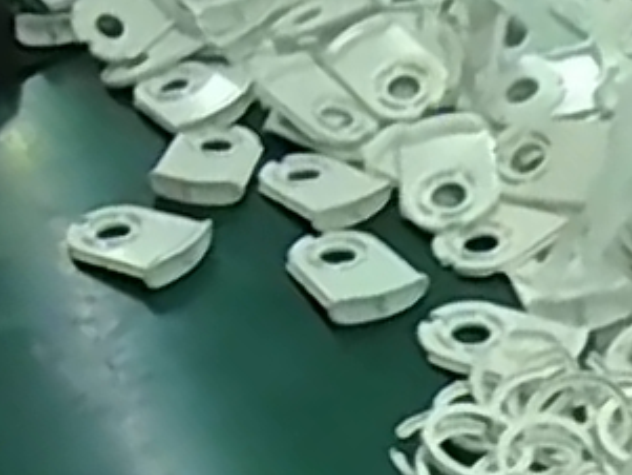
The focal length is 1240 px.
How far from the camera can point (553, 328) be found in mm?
639

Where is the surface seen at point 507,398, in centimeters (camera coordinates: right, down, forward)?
(9.3, 7.9, 60.6)

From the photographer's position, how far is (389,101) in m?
0.842

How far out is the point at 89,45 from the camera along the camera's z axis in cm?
91.2

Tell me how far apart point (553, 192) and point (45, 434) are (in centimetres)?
34.5

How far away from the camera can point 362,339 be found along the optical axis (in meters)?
0.670

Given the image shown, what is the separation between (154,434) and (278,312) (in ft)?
0.380

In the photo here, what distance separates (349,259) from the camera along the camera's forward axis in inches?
28.27

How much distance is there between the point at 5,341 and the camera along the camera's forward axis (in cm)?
63.7

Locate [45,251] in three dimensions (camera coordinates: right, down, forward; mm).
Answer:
(-157, 8, 714)

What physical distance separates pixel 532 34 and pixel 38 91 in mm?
349

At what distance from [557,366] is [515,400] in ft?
0.089

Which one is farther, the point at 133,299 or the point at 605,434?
the point at 133,299

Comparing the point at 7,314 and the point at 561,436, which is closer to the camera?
the point at 561,436

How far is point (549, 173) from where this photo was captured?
0.757m

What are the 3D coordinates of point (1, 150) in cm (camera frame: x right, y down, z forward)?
(-22.1, -6.1, 86.9)

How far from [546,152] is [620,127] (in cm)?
9.7

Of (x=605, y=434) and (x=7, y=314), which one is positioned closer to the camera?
(x=605, y=434)

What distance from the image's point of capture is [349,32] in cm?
88.7

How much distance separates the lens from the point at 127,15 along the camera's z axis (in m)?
0.916

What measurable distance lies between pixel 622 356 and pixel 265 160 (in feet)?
0.865
